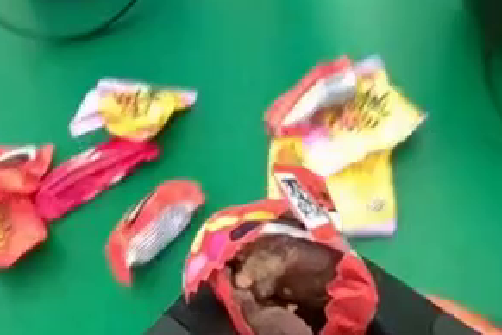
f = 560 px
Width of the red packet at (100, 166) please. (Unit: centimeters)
3.0 cm
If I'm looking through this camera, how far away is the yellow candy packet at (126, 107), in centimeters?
39.1 cm
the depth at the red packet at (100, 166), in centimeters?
38.2 cm
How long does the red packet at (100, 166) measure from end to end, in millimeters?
85 mm
